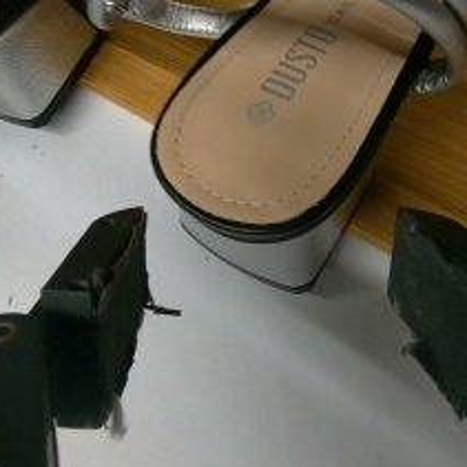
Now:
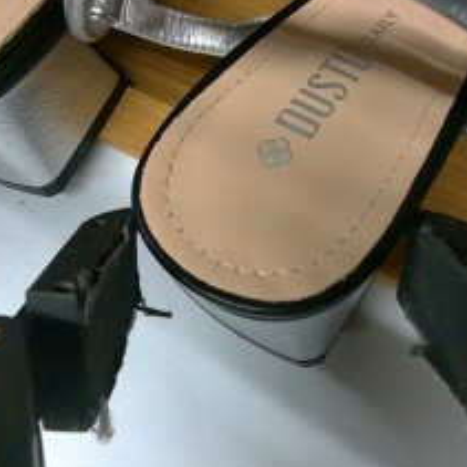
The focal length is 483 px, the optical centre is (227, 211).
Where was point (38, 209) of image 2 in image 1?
[31, 145]
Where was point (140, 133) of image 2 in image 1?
[123, 84]
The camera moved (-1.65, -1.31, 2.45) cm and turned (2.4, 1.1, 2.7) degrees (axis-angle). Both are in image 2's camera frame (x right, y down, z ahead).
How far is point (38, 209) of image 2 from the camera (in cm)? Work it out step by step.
Same point in image 1: (31, 145)
Lens distortion: small
Corrected for the turn = (31, 145) rotated by (-2.4, -1.1, -2.7) degrees = (19, 175)
Disparity in y = 175 - 209 = -34 px
Pixels from centre = 175 - 211 = -36 px
Depth = (focal length · move down - pixels from centre · move ahead) / disparity = (483 · (-1.31) - (-36) · 2.45) / (-34) = (-632.73 - (-88.2)) / (-34) = -544.53 / (-34) = 16.0 cm
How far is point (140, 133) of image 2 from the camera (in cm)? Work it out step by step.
Same point in image 1: (123, 84)
Lens distortion: small
Corrected for the turn = (123, 84) rotated by (-2.4, -1.1, -2.7) degrees = (109, 110)
Disparity in x = 109 - 140 = -31 px
Pixels from centre = 109 - 227 = -118 px
Depth = (focal length · move right - pixels from centre · move ahead) / disparity = (483 · (-1.65) - (-118) · 2.45) / (-31) = (-796.95 - (-289.1)) / (-31) = -507.85 / (-31) = 16.4 cm
